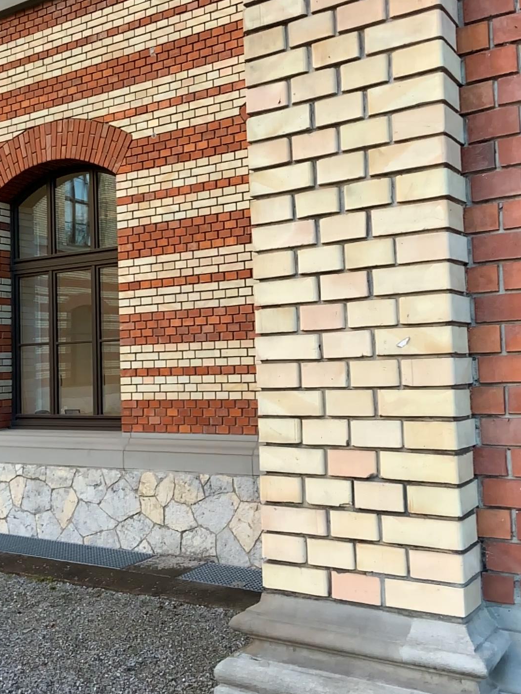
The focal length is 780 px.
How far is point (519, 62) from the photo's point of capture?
5.69 feet

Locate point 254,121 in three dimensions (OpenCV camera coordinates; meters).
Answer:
(-0.02, -0.57, 1.96)

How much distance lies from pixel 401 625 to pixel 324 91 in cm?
123

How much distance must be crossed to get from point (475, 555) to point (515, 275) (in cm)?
63

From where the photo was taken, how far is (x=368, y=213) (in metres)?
1.79

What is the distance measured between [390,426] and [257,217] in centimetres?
62

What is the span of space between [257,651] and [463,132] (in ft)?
4.33

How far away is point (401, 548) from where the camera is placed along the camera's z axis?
1.75 metres

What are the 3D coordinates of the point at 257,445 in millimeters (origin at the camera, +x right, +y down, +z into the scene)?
(-7, 245, 1966)

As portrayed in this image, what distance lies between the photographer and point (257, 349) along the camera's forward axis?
197 centimetres

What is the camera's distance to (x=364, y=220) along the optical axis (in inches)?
70.8

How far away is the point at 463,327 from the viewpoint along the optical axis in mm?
1762

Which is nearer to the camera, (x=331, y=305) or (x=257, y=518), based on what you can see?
(x=331, y=305)

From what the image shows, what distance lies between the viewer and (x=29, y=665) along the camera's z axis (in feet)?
13.9

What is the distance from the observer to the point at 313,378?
1871 mm

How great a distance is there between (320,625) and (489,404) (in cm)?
64

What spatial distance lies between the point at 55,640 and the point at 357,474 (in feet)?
11.2

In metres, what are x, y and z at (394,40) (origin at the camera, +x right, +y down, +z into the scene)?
(0.30, -0.70, 1.75)

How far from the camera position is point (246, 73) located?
6.53 feet
